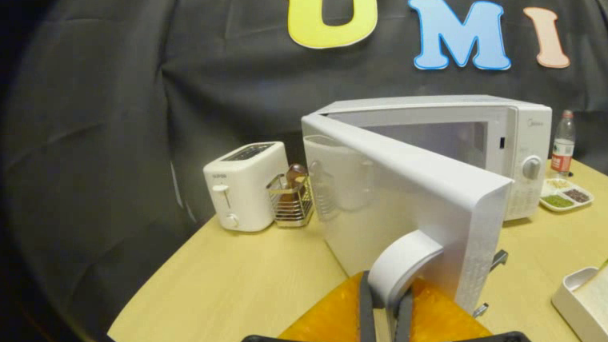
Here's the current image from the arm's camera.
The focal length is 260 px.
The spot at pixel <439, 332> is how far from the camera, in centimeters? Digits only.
7.2
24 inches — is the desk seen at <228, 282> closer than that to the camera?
yes
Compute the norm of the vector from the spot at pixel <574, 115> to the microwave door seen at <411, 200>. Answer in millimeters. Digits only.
1077
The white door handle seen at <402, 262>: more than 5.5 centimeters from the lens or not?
yes
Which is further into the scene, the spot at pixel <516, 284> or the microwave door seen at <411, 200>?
spot at pixel <516, 284>
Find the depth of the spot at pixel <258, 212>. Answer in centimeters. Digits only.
57.5
